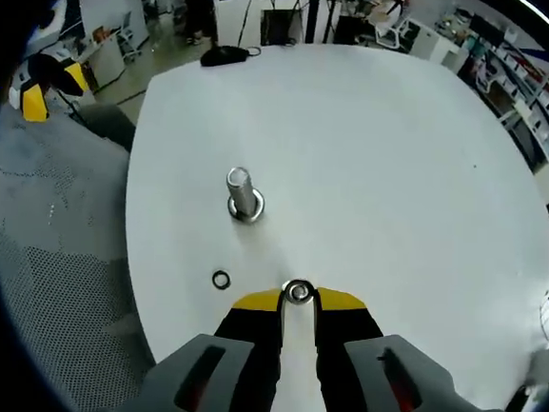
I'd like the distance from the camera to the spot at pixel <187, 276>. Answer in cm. 18.3 cm.
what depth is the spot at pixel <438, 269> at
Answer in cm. 17.7 cm.
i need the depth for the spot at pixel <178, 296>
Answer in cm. 17.4 cm.
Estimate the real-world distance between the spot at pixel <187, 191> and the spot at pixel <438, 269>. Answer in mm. 319 mm.
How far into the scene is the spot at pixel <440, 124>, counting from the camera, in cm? 29.2 cm.
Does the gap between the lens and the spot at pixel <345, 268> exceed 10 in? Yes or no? No.
